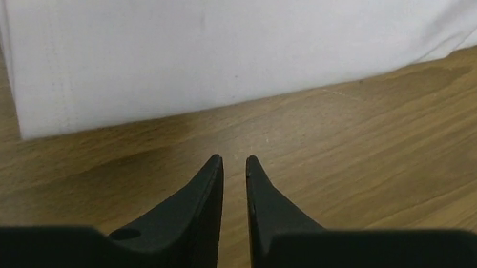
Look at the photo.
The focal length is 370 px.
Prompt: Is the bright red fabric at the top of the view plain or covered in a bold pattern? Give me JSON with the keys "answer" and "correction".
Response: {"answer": "plain", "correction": "The fabric is white, not bright red."}

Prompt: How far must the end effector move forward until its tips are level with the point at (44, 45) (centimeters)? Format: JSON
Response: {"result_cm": 3.5}

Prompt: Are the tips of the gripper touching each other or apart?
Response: Slightly apart

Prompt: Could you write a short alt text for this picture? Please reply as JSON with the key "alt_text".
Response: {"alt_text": "A white cloth lying on a brown wood-grain surface, with two dark gripper fingers in the foreground"}

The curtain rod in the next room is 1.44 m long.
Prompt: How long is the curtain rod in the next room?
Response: 1.44 m

